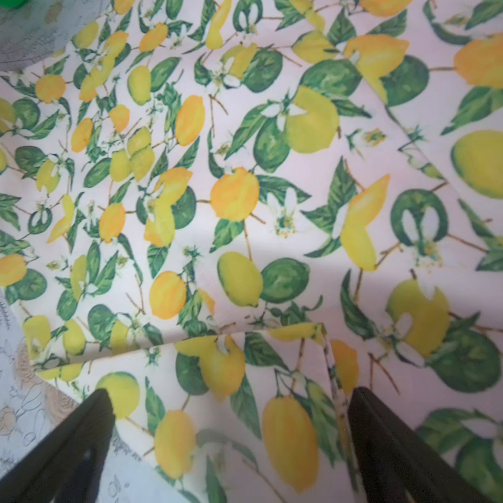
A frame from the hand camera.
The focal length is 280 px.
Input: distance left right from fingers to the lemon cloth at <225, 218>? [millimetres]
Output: left 4
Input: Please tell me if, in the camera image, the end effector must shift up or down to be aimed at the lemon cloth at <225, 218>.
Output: up
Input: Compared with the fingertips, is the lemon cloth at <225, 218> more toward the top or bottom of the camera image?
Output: top
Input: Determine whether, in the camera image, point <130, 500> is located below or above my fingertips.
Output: below
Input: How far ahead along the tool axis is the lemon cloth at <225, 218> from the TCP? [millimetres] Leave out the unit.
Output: 64
